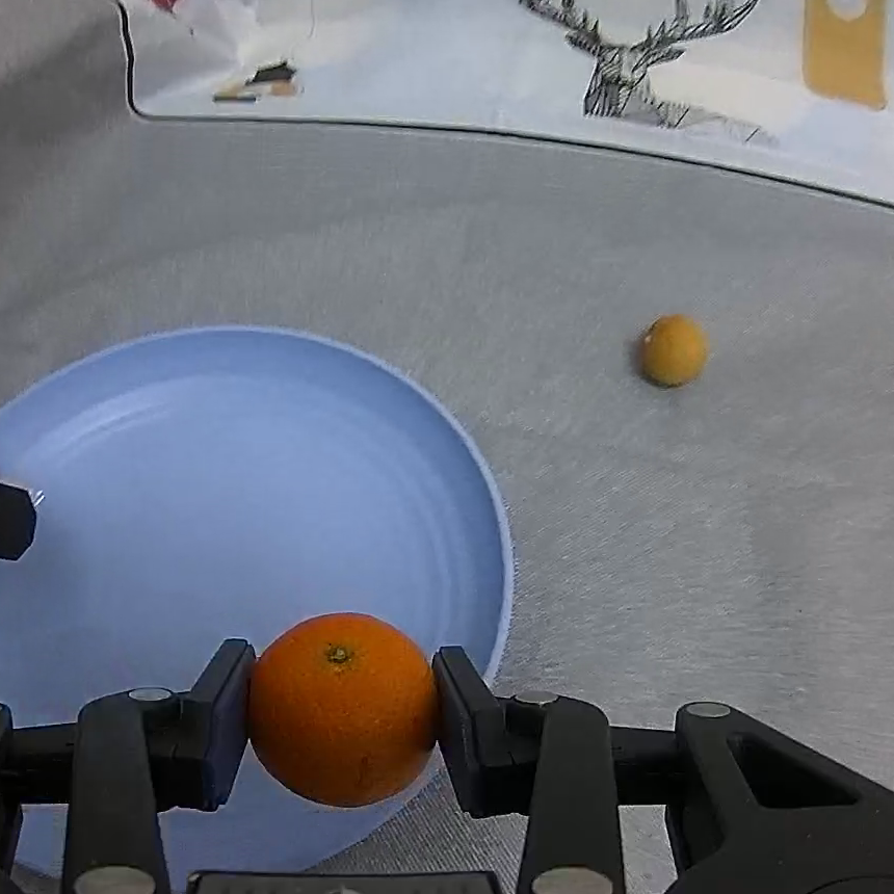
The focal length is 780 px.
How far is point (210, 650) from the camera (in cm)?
22.9
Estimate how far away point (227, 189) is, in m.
0.39
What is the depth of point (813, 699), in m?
0.20
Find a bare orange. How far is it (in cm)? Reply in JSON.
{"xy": [343, 708], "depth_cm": 11.9}
